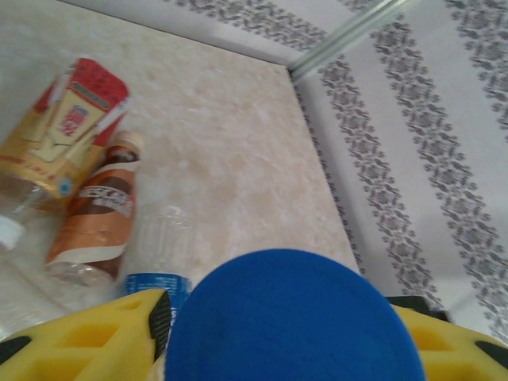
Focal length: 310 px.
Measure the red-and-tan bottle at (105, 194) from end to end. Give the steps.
Real size ≈ 16.2 cm
Edge pixels: (76, 283), (127, 131)
Apparent size = √((127 − 76)² + (283 − 131)²) = 160 px
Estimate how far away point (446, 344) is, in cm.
6.4
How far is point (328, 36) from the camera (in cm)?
67.7
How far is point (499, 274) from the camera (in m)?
0.557
